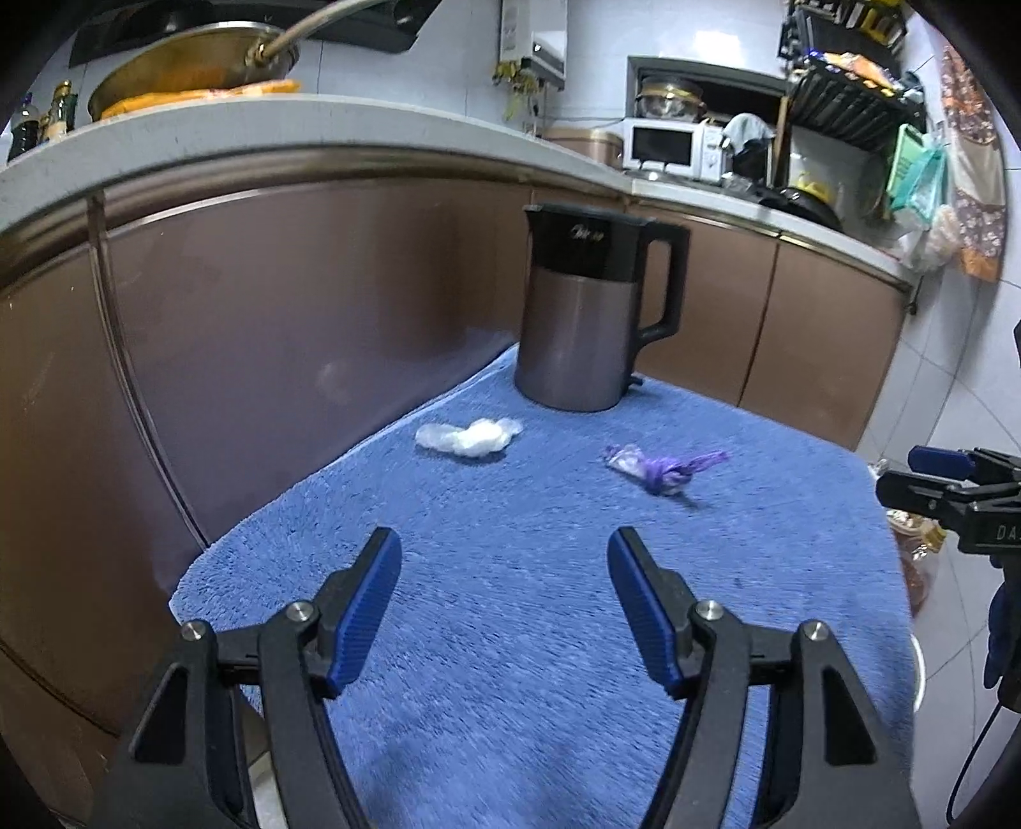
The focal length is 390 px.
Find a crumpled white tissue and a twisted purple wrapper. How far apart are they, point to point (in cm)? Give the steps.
Crumpled white tissue: pixel (469, 437), depth ≈ 37.0 cm
Twisted purple wrapper: pixel (661, 466), depth ≈ 34.2 cm
Difference across the image ≈ 18.0 cm
Depth difference = 37.0 - 34.2 = 2.8 cm
Total distance = sqrt(difference across the image^2 + depth difference^2) = sqrt(18.0^2 + 2.8^2) = 18.2 cm
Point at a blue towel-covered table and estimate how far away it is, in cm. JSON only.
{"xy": [511, 638], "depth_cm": 22.6}
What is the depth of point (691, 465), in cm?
32.8
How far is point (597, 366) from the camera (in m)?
0.448
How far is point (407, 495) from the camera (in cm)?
33.4
